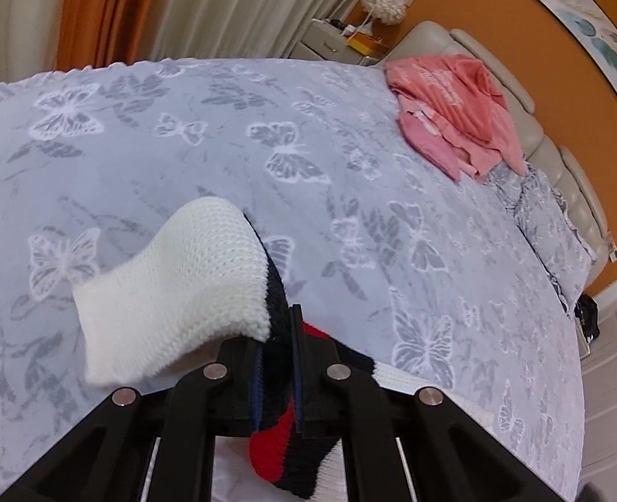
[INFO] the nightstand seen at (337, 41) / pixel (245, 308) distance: 176.4 cm
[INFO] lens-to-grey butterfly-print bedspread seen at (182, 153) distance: 28.4 cm
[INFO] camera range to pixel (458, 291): 45.7 cm
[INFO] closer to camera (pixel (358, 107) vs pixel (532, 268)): Pixel (358, 107)
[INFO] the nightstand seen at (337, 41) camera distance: 138.8 cm
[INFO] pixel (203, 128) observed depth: 32.3 cm
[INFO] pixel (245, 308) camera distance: 10.6 cm
